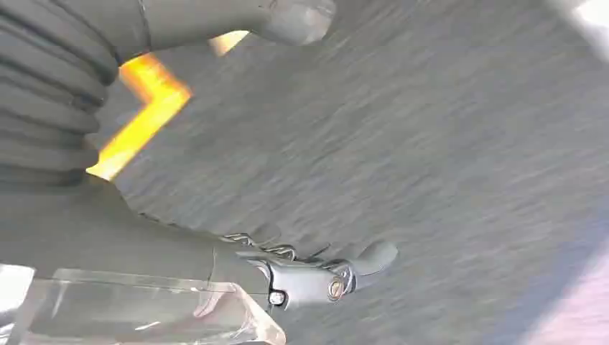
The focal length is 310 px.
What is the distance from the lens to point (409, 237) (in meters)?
0.269
